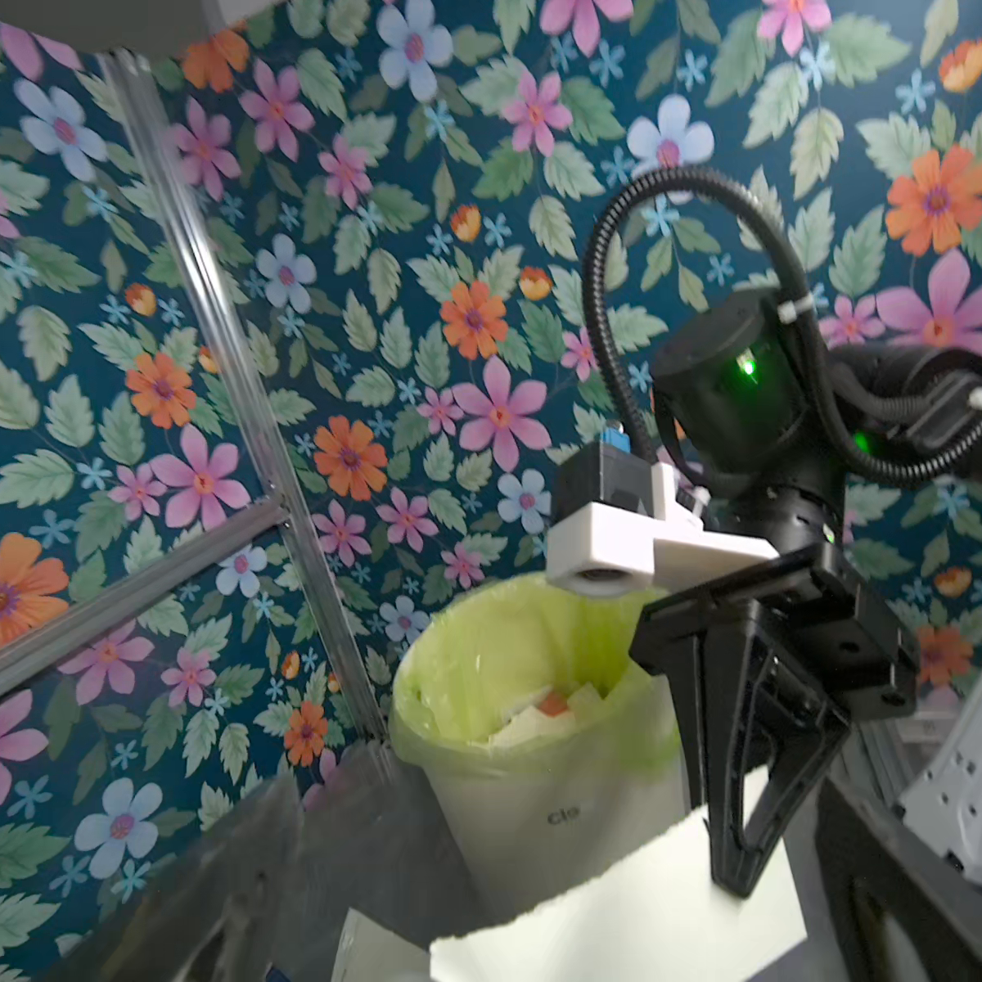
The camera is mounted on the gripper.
- How much more forward travel do the fingers need to be level with the receipt at pixel (617, 932)?
- Close to 2.7 cm.
- how far is the bin at pixel (538, 790) in front of gripper along the direction its pointing
- 21.3 cm more.
- Is the gripper lined up with the receipt at pixel (617, 932) to within 5 cm? Answer yes or no.
- No
- Looking at the gripper, is the bin at pixel (538, 790) off to its left or its right?
- I'd say left.
